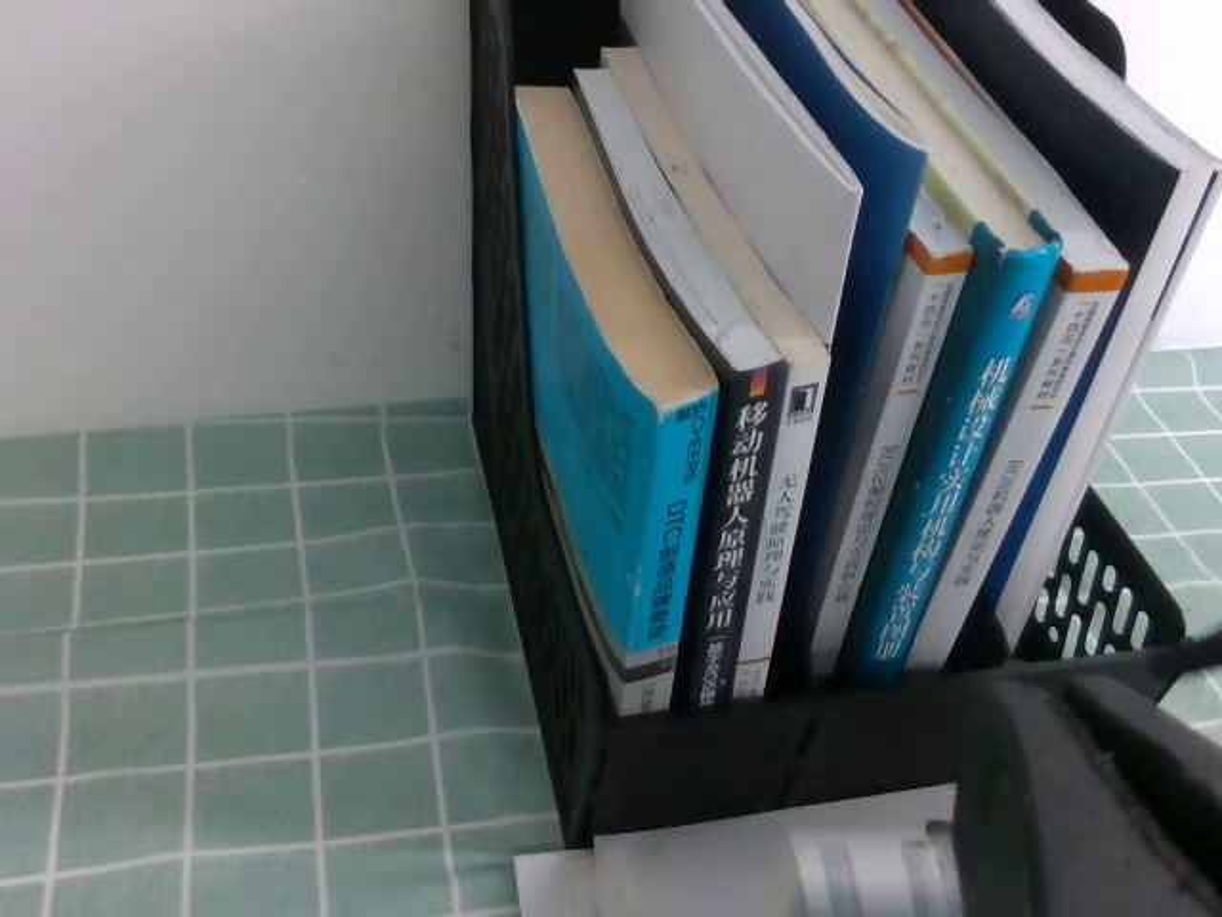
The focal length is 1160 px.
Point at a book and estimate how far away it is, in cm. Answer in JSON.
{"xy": [625, 383], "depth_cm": 33.0}
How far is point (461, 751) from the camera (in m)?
0.506
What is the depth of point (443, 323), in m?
0.629
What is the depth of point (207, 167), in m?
0.526
